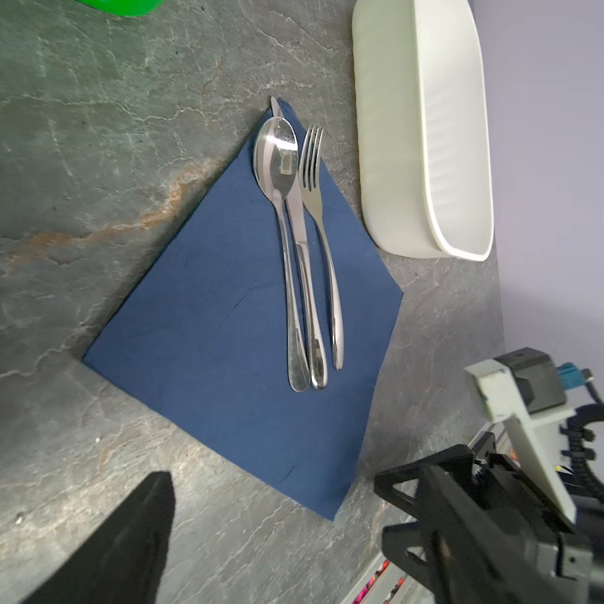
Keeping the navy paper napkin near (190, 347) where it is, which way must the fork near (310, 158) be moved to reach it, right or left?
Left
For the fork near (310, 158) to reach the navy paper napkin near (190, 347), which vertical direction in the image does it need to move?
Down
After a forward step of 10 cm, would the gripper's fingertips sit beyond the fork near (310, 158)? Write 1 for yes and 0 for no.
0
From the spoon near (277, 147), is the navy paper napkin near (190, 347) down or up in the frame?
Down
